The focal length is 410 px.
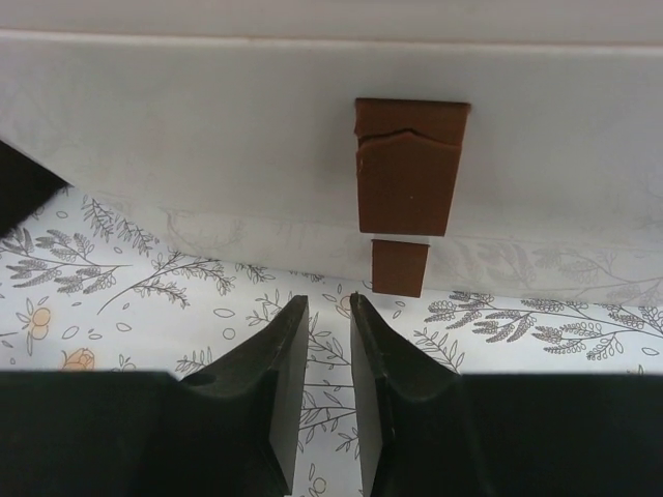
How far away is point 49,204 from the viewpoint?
245 mm

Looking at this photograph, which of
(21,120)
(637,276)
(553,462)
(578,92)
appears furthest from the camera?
(637,276)

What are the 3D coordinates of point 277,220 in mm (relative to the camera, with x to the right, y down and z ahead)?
(-20, -12, 147)

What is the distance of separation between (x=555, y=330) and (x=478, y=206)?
0.363ft

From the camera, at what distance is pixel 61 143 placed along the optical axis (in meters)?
0.12

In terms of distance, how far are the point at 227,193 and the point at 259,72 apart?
0.201 feet

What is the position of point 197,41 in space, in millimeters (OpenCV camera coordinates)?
(-25, -38, 73)

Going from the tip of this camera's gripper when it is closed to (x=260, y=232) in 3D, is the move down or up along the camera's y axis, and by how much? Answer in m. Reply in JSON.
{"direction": "up", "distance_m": 0.027}

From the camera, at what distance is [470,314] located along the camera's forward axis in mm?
194

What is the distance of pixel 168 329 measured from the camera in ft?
0.69

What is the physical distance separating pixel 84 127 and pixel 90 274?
5.55 inches

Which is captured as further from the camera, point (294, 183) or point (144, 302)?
point (144, 302)

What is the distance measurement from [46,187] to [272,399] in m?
0.23

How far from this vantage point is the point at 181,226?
0.18 metres

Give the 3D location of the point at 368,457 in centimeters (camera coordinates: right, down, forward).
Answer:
(0.8, 4.4, 8.8)

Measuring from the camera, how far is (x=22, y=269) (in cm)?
23.3

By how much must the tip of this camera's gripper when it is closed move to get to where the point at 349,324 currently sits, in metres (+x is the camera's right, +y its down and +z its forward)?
(0.010, 0.016, 0.051)

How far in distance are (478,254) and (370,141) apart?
8.2 centimetres

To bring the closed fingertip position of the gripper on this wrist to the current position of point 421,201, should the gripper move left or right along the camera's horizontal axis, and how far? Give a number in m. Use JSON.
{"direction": "right", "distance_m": 0.021}

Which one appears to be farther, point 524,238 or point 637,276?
point 637,276

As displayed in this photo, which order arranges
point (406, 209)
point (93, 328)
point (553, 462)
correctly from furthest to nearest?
1. point (93, 328)
2. point (406, 209)
3. point (553, 462)

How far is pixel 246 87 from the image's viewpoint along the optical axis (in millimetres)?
82

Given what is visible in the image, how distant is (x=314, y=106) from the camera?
8.3 cm

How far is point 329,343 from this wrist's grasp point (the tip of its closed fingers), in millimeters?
55

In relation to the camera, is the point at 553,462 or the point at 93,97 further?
the point at 93,97

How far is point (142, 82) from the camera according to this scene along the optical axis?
0.09 metres

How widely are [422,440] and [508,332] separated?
158 mm
